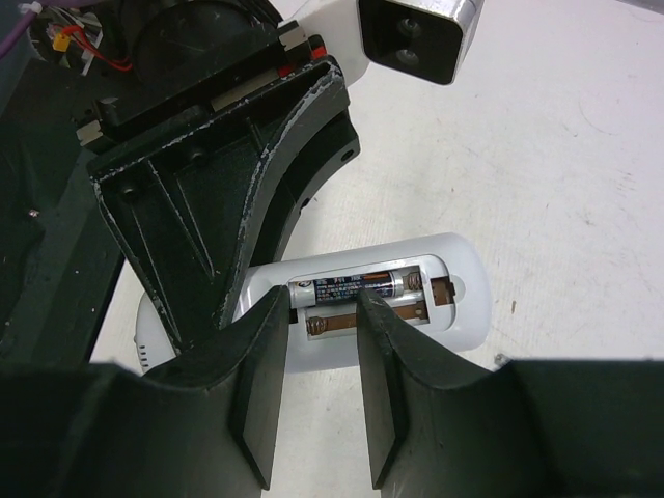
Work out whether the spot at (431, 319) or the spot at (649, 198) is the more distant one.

The spot at (649, 198).

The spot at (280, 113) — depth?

0.151 metres.

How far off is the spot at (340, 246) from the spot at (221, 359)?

0.288 metres.

